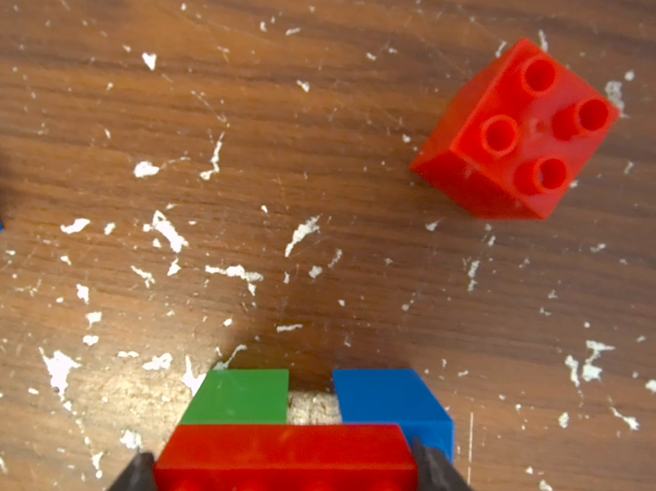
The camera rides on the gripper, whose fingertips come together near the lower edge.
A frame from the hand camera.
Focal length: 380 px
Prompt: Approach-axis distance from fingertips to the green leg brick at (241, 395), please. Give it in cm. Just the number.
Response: 2.9

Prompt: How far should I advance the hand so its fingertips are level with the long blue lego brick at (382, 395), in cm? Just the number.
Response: 2.9

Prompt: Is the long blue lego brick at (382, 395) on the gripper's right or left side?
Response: right

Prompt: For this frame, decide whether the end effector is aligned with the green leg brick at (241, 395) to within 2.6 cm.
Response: yep

